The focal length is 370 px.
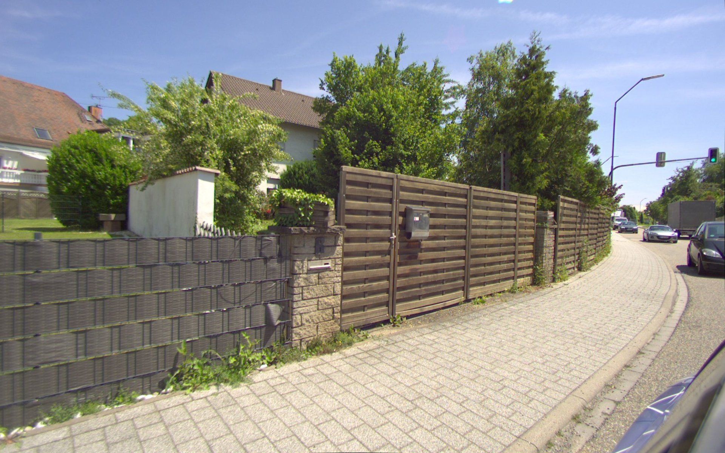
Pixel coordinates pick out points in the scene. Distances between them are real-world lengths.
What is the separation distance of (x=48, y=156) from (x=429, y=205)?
1475 centimetres

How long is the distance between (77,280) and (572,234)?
9.86 m

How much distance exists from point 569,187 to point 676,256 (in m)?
11.1

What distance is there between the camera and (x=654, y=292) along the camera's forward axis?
7471mm

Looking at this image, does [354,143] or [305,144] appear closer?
[354,143]

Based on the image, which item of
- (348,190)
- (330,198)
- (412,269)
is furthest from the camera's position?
(412,269)

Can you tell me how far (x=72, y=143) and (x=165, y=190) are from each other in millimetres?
8199

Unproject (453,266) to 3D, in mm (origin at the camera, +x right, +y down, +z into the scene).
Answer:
(1485, 664, 5813)

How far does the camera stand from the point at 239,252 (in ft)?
10.8

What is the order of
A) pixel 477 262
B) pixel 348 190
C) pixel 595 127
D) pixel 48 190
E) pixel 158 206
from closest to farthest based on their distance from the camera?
1. pixel 348 190
2. pixel 477 262
3. pixel 595 127
4. pixel 158 206
5. pixel 48 190

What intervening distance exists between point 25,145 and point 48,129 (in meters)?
4.34

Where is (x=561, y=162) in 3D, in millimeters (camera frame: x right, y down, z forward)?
(5329, -1503, 9805)

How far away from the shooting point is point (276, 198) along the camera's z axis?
3.82 metres

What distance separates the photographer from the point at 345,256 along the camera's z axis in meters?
4.28

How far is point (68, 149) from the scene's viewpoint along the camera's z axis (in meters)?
13.6

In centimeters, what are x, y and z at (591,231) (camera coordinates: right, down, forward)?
(696, 27, 1113)

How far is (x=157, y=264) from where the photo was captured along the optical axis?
2.91 m

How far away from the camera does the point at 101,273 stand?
8.65 ft

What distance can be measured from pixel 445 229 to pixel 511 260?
2363 mm

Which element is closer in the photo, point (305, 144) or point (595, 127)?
point (595, 127)

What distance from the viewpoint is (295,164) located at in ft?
74.0

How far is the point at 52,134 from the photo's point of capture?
3627 centimetres

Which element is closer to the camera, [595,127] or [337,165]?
[595,127]
